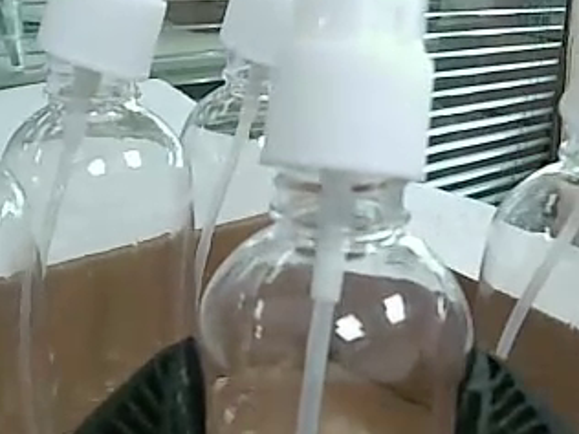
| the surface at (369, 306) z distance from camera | 4.6 inches |
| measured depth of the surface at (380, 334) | 4.6 inches |
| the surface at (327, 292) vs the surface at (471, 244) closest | the surface at (327, 292) |
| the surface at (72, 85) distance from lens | 6.8 inches |
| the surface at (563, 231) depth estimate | 6.1 inches |
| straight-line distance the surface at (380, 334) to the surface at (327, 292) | 0.4 inches |
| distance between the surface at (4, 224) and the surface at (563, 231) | 4.1 inches |
